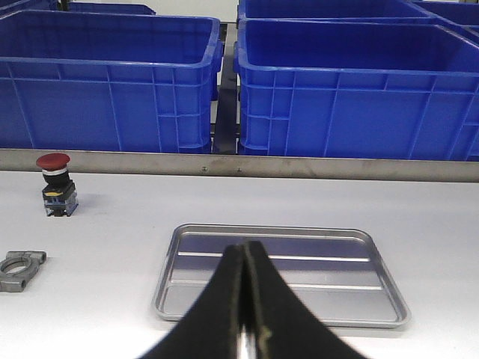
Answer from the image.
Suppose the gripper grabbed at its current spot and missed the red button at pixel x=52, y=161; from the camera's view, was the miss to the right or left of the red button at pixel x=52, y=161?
right

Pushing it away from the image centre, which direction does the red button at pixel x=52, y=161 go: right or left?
left

